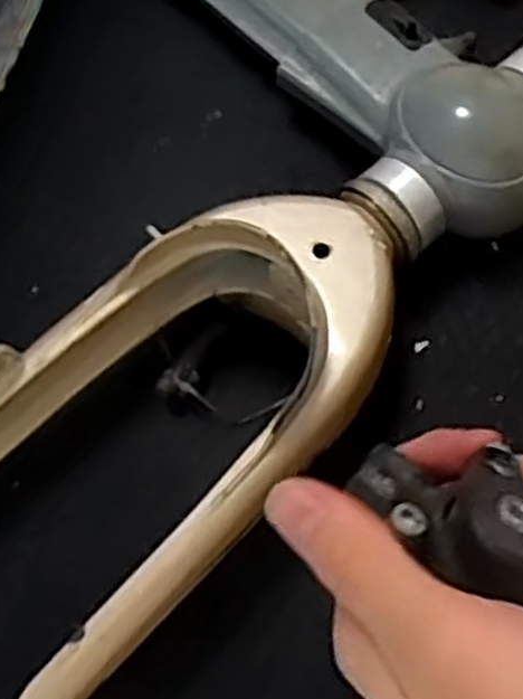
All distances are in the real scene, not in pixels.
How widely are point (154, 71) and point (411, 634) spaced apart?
332 millimetres

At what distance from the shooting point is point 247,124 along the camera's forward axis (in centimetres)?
42.4

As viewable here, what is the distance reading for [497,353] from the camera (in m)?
0.364

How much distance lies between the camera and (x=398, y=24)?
36.9cm

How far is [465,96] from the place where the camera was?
34.6 centimetres

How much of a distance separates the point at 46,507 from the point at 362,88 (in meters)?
0.210

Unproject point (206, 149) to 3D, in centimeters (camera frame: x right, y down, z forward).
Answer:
(-2.8, -10.0, 44.1)

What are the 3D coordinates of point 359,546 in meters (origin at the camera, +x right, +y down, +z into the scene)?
(0.024, 0.047, 0.229)

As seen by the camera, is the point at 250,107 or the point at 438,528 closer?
the point at 438,528

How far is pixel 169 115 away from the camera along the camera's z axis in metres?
0.455

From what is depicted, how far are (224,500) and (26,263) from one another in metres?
0.241

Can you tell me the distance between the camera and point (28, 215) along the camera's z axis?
1.640 ft

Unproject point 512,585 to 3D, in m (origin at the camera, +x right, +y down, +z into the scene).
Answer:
(0.064, 0.059, 0.234)

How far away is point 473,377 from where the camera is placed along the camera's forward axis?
36.2 centimetres

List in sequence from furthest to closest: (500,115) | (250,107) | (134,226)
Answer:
(134,226), (250,107), (500,115)

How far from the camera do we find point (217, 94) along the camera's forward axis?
1.419 ft

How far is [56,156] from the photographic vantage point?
1.625 feet

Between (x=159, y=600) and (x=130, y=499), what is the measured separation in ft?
0.251

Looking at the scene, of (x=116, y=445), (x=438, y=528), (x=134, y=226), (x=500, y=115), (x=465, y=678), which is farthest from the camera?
(x=134, y=226)

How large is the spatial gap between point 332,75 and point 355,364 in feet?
0.430

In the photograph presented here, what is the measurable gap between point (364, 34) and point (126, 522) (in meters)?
0.223

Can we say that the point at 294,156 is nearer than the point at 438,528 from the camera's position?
No

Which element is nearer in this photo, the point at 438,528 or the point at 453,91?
the point at 438,528
